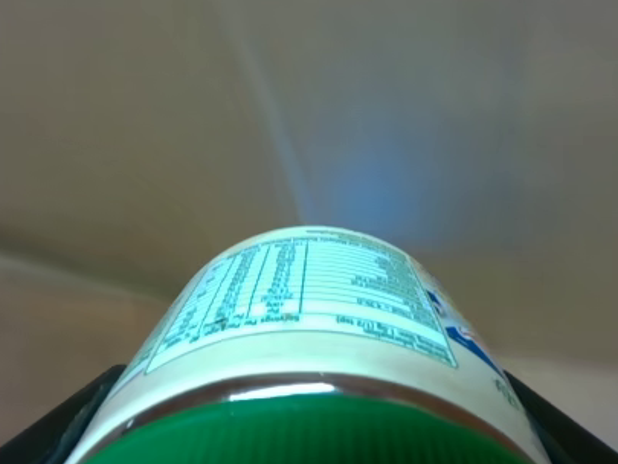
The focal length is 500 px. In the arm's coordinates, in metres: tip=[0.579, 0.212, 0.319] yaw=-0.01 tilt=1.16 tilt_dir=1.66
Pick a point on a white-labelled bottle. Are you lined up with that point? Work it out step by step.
White-labelled bottle: at (312, 321)
Spot straight below the gripper: (313, 394)
Offset right in the picture ≈ 0.007 m
Offset up in the picture ≈ -0.002 m
Picture right, in the arm's axes = (cos(yaw), sin(yaw)) = (cos(-0.01), sin(-0.01)) = (1.000, -0.010)
Picture up, in the arm's axes = (-sin(yaw), cos(yaw)) = (0.010, 1.000)
Move = offset right · picture right + offset up · picture up = 0.007 · (1.000, -0.010) + (-0.002) · (0.010, 1.000) = (0.007, -0.002) m
Goal = tip + move = (0.579, 0.212) + (0.007, -0.002) = (0.586, 0.210) m
Distance to move = √(0.007² + (-0.002)²) = 0.007 m
Lined up (within 0.02 m)? 0.007 < 0.02, so yes
